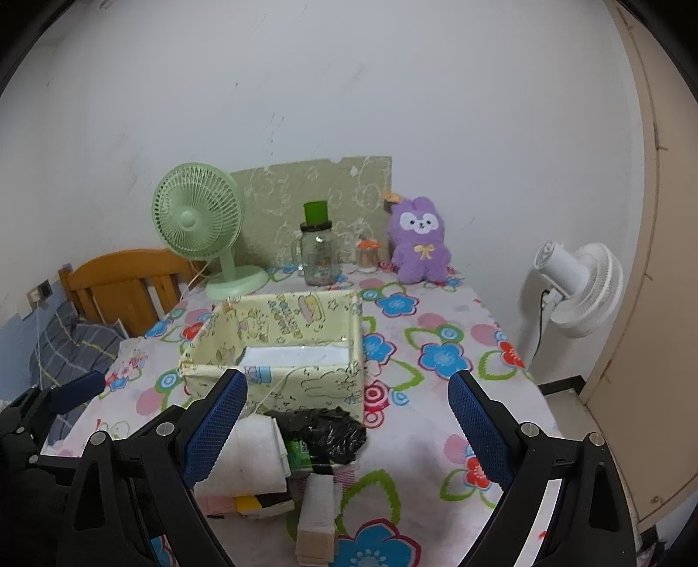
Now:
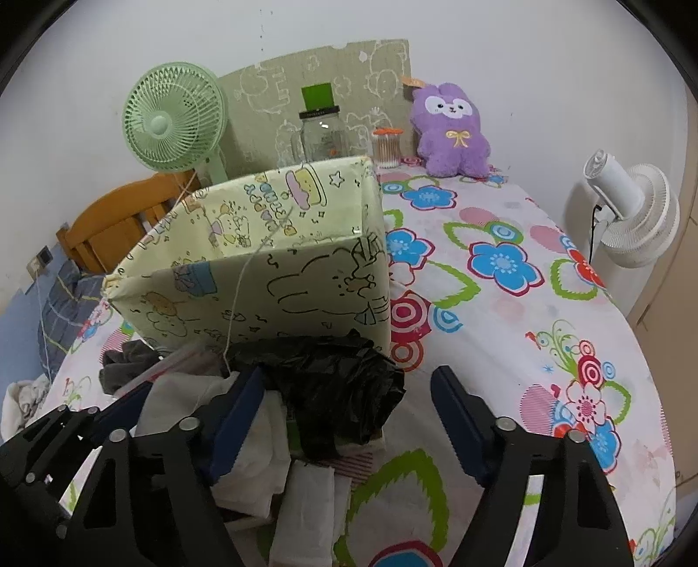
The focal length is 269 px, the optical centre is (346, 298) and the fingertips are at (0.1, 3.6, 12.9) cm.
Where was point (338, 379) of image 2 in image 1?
[332, 434]
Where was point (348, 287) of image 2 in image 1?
[342, 385]
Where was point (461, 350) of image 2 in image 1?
[408, 416]
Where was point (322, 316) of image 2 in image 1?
[326, 399]
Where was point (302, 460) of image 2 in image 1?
[313, 473]
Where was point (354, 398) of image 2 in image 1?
[341, 443]
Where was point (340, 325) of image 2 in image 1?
[336, 403]
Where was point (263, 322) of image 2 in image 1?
[293, 400]
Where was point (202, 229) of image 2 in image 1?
[233, 325]
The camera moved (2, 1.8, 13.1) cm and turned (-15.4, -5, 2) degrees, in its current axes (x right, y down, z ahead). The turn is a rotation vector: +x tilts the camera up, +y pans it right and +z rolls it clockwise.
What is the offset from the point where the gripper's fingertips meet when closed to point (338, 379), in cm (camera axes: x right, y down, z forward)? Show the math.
Match in image 1: (332, 434)
Lens distortion: too large to triangulate
Depth by eye ≈ 11.8 cm
Right of the camera ≈ -0.4 cm
Down from the camera ≈ 3.7 cm
Offset = (right, down, depth) - fingertips = (-0.4, 3.7, 11.8) - (0.1, 3.6, 12.9) = (-0.5, 0.1, -1.1) cm
Between the fingers? yes
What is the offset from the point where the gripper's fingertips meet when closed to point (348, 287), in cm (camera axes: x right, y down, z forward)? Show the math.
Match in image 1: (342, 385)
Lens distortion: too large to triangulate
Depth by eye ≈ 12.7 cm
Right of the camera = (x - centre x) * depth / focal length = (348 - 346) * 12.7 / 269 = 0.1 cm
Down from the camera = (y - centre y) * depth / focal length = (287 - 298) * 12.7 / 269 = -0.5 cm
Offset = (right, down, depth) - fingertips = (0.1, -0.5, 12.7) - (0.1, 3.6, 12.9) = (0.0, -4.1, -0.2) cm
Between the fingers? no
